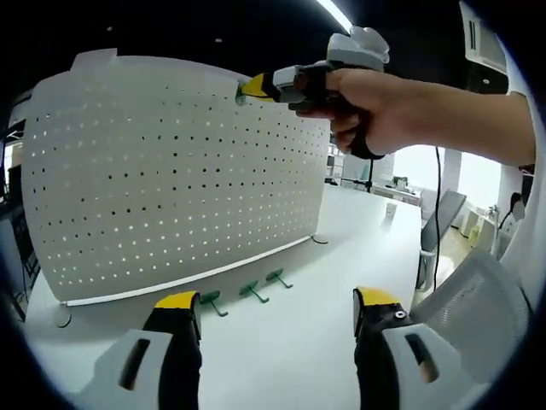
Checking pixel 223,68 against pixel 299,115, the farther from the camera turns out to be pixel 223,68.
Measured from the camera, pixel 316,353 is 7.2 inches away.
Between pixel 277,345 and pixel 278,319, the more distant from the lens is pixel 278,319.
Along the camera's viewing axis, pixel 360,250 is 19.5 inches out.
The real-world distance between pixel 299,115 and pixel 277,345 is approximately 12.3 inches.
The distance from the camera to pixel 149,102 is 6.9 inches.
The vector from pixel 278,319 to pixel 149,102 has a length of 14.9 inches.
